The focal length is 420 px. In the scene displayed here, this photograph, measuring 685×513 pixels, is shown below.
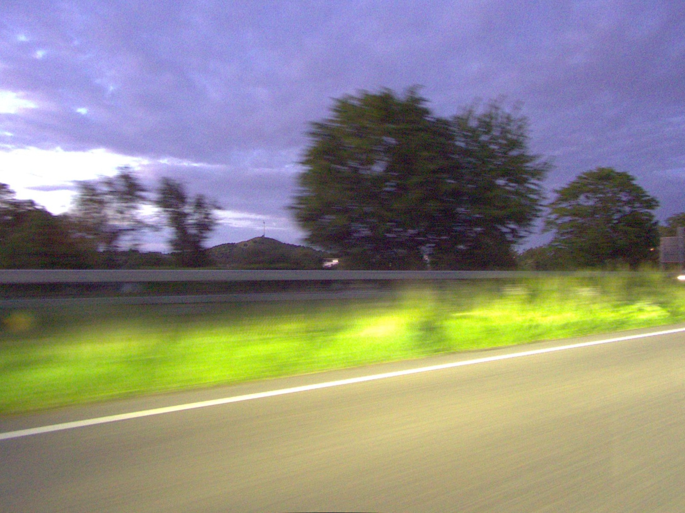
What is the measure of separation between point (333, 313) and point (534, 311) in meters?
4.38

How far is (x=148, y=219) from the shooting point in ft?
98.9

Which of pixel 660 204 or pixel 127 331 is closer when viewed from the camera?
pixel 127 331

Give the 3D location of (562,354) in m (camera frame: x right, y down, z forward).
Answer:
(3.43, 1.48, 6.64)

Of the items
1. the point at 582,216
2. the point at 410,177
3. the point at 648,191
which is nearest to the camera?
the point at 410,177

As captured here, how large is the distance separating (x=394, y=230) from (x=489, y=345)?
17195 mm

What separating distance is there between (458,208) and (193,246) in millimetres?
20791

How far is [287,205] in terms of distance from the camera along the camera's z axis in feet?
75.3

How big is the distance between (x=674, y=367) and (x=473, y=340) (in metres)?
2.71

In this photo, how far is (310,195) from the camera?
25716 millimetres

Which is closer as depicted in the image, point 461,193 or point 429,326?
point 429,326

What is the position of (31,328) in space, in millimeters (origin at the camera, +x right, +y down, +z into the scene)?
(-4036, 894, 5397)

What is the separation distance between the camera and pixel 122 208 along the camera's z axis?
29663mm

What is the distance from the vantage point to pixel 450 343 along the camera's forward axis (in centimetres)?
673

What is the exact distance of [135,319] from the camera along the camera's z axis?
5509 mm

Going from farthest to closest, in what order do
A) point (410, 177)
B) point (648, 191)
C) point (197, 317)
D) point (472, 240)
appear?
point (648, 191) > point (472, 240) > point (410, 177) > point (197, 317)

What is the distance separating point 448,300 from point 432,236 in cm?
1919

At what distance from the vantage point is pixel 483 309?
28.5 ft

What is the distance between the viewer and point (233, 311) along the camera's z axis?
7384mm

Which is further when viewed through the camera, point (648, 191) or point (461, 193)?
point (648, 191)

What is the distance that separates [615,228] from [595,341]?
40216mm

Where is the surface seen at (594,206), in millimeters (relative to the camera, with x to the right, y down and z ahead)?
(22017, -4212, 37362)

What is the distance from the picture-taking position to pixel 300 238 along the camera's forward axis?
928 inches
